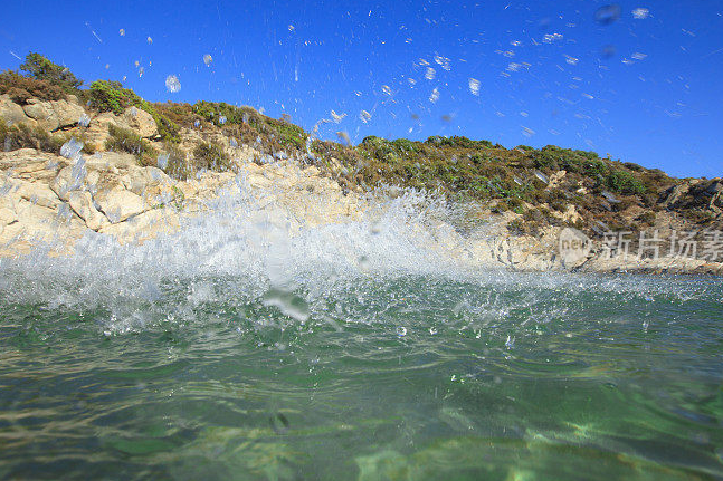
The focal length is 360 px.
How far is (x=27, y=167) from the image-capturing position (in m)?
12.0

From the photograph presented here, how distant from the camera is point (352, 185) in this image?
19.2 m

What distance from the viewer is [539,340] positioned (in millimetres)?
3994

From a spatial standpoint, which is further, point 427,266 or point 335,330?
point 427,266

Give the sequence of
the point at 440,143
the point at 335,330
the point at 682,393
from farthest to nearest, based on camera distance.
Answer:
the point at 440,143 → the point at 335,330 → the point at 682,393

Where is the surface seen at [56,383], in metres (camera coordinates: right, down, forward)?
(-2.12, 1.00, 2.51)

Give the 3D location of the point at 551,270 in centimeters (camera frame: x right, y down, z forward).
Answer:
(1033, 165, 1986)

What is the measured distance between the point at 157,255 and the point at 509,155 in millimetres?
27603

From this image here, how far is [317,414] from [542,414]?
1421mm

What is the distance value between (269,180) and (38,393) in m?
15.9

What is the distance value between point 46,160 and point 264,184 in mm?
7820

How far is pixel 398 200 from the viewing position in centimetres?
1926

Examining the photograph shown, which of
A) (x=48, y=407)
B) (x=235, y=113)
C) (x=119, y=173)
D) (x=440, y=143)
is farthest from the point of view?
(x=440, y=143)

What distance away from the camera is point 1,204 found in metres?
11.2

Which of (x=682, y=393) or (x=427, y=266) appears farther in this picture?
(x=427, y=266)

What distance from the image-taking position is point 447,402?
2.46 m

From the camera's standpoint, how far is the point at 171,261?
9.59 meters

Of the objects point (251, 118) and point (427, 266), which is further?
point (251, 118)

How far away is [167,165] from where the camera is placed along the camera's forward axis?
14.8 m

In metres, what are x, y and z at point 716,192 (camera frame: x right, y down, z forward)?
(24.07, -3.24, 24.86)

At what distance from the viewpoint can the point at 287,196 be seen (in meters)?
17.6

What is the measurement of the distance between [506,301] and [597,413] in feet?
13.4

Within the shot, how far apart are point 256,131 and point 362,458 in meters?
19.5
